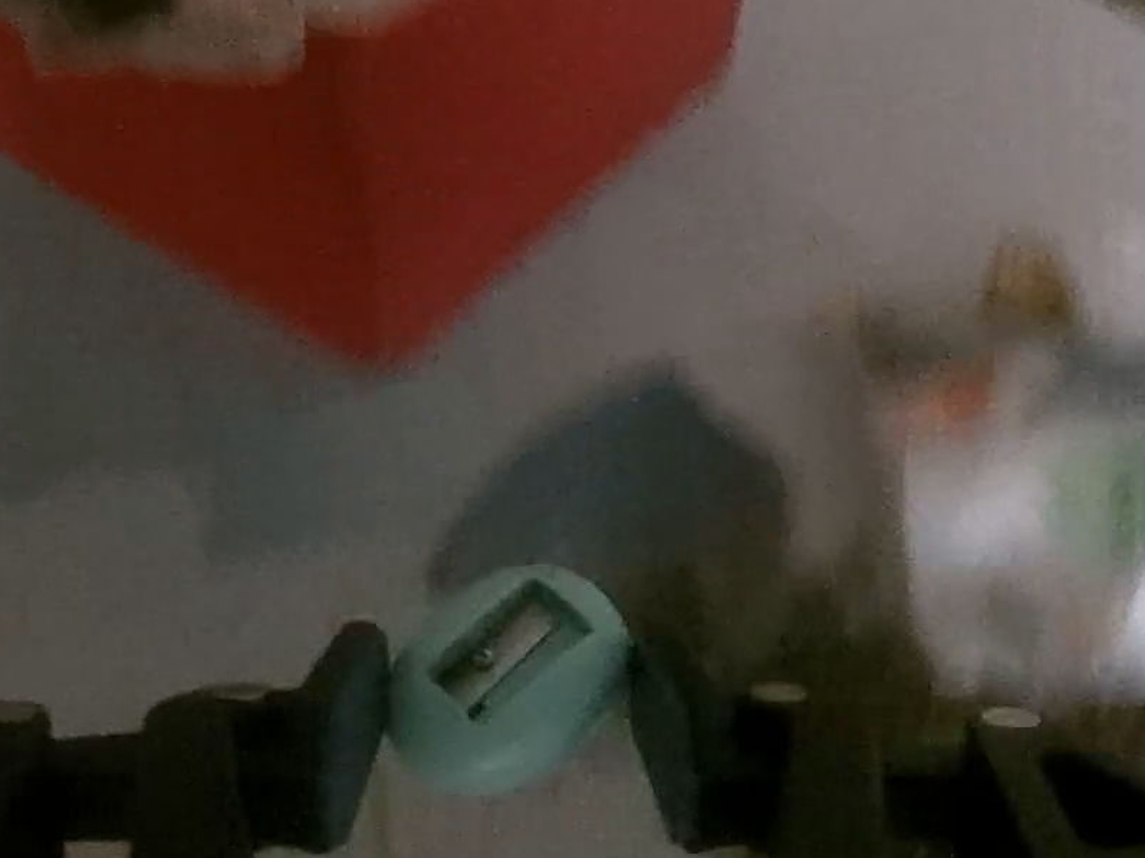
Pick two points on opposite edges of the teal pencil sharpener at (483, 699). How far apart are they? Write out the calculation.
Physical size ≈ 3.2 cm
Opposite edges: (414, 769), (598, 585)
Apparent size = √((598 − 414)² + (769 − 585)²) = 260 px
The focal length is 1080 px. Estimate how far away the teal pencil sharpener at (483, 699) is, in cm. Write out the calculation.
Depth = focal length × physical size ÷ apparent size = 1080 × 3.2 ÷ 260 = 13.3 cm
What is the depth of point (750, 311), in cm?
30.9
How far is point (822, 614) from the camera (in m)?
0.24
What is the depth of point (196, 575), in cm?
24.2
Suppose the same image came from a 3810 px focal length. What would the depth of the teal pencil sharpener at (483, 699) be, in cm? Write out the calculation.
Depth = focal length × physical size ÷ apparent size = 3810 × 3.2 ÷ 260 = 46.9 cm
